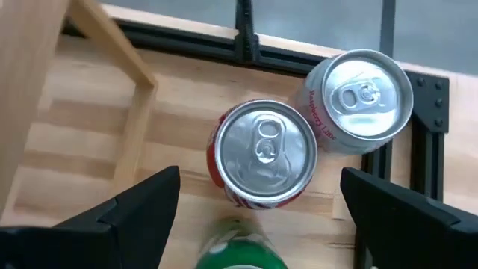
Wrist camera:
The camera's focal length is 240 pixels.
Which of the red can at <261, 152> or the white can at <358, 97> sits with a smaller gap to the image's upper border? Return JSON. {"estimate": "the white can"}
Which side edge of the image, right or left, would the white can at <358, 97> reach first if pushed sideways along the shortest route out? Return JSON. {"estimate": "right"}
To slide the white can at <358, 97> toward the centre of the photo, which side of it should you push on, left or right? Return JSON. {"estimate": "right"}
